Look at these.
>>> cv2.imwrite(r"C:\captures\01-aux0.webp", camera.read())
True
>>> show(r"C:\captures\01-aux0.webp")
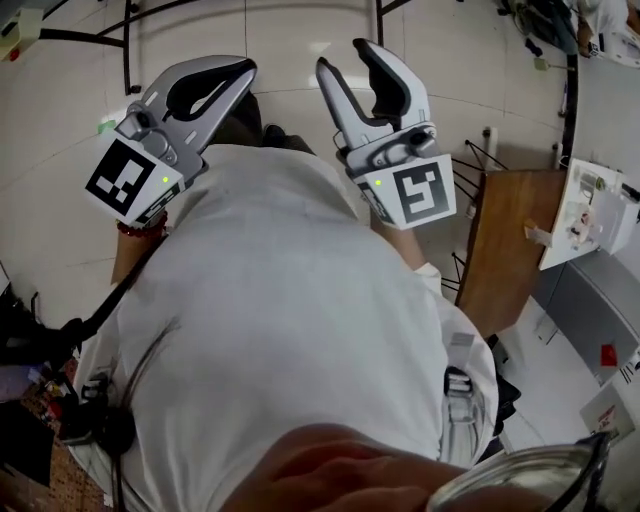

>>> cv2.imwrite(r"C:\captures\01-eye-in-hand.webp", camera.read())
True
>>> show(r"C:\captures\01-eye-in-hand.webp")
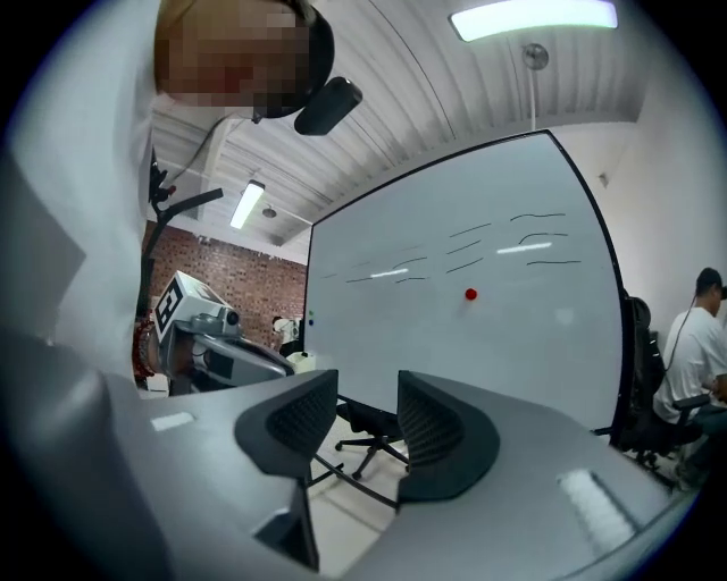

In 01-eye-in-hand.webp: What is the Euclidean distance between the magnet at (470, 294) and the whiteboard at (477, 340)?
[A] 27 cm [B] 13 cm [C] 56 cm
[B]
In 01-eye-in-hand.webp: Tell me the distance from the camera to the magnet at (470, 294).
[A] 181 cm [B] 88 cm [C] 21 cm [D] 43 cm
[D]
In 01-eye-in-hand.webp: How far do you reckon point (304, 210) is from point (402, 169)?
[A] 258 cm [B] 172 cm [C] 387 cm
[B]
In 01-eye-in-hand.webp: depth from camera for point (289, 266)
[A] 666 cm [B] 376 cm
[B]
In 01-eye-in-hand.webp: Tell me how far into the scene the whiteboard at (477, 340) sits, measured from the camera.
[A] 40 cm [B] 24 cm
[A]
